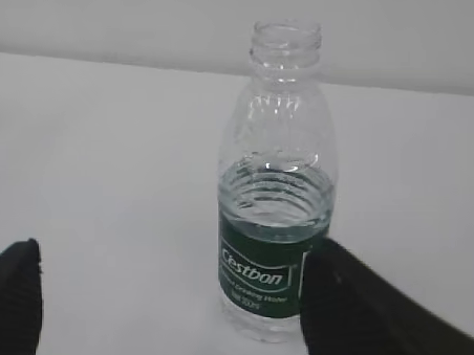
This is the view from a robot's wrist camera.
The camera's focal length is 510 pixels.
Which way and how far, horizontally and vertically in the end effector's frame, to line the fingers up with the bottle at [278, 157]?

right by 53 millimeters, down by 28 millimeters

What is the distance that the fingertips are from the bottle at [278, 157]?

about 129 millimeters

